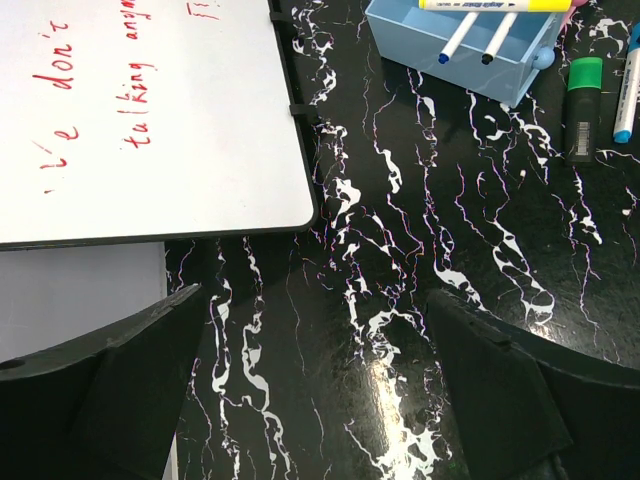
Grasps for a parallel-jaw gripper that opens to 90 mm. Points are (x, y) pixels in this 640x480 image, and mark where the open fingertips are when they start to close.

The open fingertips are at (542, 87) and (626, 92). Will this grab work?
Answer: No

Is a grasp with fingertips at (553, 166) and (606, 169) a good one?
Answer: No

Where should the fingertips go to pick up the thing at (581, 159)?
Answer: [[554, 110], [607, 123]]

